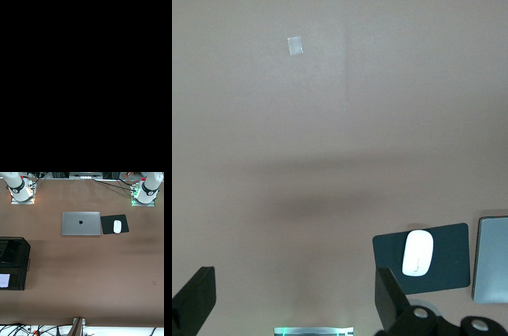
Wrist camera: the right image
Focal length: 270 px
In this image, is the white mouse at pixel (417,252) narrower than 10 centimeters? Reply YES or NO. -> YES.
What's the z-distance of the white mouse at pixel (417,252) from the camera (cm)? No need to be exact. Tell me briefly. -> Approximately 58 centimeters.
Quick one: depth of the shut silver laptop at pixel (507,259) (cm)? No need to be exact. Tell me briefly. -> About 59 centimeters from the camera.
